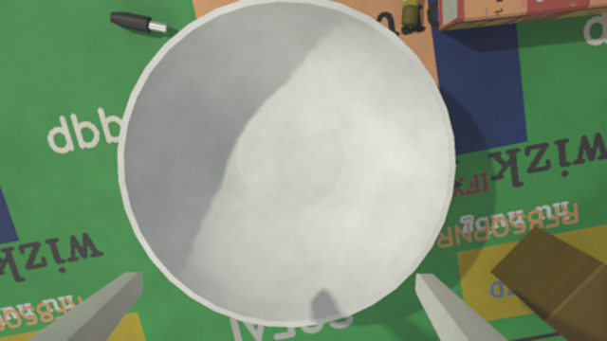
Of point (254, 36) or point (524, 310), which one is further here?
point (524, 310)

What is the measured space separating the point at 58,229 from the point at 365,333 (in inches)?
8.33

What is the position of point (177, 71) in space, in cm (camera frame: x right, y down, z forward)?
(-6.3, -4.9, 19.3)

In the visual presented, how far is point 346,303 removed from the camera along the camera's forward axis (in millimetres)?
203

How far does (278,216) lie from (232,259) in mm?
38

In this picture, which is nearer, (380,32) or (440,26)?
(380,32)

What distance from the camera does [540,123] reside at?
0.770ft

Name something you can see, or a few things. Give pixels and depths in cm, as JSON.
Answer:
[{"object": "block", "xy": [558, 285], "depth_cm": 20.2}, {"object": "plug", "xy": [137, 22], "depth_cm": 21.6}, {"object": "bowl", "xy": [286, 161], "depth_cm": 23.5}]

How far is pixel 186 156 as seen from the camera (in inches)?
8.70

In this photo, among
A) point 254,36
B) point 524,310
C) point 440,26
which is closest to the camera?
point 254,36

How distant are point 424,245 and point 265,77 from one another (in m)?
0.126

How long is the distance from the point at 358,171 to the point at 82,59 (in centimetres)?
17.7

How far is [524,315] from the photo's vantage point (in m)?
0.258

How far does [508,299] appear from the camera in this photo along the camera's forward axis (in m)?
0.255

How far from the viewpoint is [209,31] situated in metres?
0.182

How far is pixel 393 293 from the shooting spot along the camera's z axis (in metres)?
0.255

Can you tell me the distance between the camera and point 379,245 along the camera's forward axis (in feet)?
0.715

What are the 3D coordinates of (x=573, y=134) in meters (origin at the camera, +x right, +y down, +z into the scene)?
(0.165, -0.022, 0.236)
